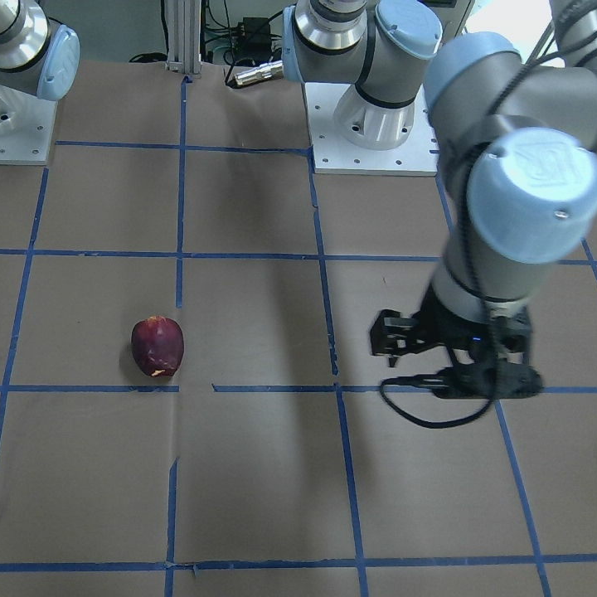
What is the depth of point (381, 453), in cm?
82.3
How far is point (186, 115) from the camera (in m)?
1.13
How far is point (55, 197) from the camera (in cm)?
102.1
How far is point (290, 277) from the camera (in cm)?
95.8
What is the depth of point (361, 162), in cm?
108.1
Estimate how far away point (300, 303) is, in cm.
94.0
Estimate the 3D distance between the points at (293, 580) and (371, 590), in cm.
9.9
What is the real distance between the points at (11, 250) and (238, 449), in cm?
49.5
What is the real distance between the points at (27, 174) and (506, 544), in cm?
95.3
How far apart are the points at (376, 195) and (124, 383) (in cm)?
56.7
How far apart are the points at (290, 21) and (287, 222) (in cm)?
31.9
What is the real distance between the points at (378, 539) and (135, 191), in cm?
68.2
